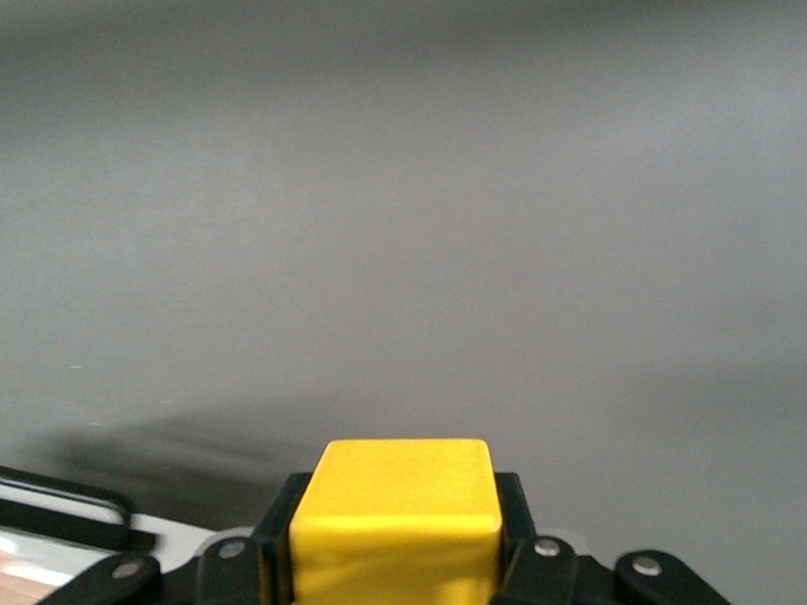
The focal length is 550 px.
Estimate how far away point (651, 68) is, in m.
0.440
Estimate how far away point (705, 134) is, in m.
0.445
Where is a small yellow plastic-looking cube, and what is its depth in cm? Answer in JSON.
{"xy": [397, 521], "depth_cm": 12.6}
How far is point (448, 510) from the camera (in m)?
0.130
